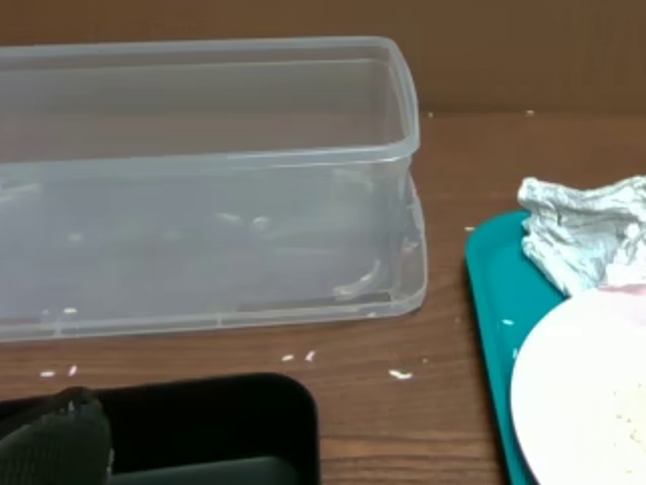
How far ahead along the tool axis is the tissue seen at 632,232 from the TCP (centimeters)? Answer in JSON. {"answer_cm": 24.4}
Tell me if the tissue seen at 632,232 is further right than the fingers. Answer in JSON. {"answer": true}
